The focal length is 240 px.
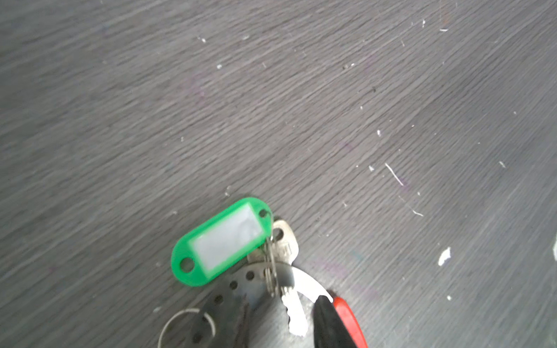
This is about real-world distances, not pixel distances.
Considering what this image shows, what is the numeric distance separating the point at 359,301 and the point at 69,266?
13.4cm

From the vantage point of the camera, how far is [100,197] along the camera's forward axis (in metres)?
0.101

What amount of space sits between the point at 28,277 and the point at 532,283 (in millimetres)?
281

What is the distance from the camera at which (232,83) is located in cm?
12.2

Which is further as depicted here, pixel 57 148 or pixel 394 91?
pixel 394 91

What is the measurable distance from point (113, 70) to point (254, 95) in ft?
0.213

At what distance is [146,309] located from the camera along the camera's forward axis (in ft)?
0.328

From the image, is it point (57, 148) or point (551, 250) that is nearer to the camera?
point (57, 148)

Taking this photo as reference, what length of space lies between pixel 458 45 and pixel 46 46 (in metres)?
0.243

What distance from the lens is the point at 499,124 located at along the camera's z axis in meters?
0.172

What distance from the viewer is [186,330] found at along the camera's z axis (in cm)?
10.3

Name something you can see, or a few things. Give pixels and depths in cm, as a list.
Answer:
- green-tagged key (282,244): 11.7 cm

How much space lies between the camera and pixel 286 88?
130 millimetres

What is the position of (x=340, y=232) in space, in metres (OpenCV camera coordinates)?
(0.034, 0.029, 0.128)

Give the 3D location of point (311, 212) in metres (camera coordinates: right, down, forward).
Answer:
(0.018, 0.019, 0.125)

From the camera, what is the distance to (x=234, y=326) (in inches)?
2.93

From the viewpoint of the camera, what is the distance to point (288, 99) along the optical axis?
5.10 inches

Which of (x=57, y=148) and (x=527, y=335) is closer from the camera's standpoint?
(x=57, y=148)
